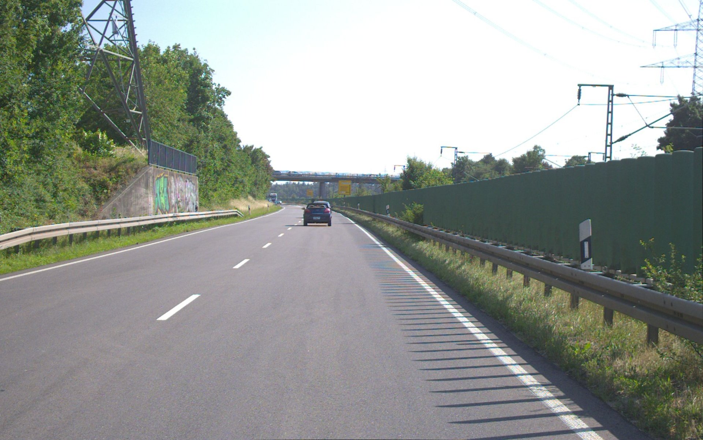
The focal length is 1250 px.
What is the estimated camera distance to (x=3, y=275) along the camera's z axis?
23350 millimetres

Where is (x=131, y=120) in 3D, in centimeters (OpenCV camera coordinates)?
(-1172, -506, 6750)

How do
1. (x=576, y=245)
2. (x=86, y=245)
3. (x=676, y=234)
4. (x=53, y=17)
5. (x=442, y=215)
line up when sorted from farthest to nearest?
(x=53, y=17) > (x=442, y=215) > (x=86, y=245) > (x=576, y=245) > (x=676, y=234)

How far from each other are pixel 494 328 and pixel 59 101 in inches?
1325

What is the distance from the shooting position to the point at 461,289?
21814 mm

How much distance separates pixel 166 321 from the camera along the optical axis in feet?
50.7

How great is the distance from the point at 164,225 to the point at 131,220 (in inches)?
379

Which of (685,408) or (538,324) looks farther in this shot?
(538,324)

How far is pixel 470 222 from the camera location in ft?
99.6

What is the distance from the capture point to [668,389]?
32.9 feet

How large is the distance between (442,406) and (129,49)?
68.4 meters

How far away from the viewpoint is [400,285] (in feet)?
74.2

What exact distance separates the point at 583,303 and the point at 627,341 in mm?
2999

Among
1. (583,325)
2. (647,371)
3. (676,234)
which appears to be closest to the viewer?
(647,371)

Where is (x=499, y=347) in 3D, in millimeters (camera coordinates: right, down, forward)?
(1591, 1382, 13246)

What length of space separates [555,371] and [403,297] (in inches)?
327

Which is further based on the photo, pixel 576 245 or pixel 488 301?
pixel 488 301

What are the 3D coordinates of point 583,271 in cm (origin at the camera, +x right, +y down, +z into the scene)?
(264, 62, 1416)

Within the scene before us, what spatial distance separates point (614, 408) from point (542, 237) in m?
10.1

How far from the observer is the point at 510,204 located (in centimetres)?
2322

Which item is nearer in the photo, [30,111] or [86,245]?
[86,245]

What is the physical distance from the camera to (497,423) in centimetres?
879

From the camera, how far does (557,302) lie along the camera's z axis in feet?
56.6
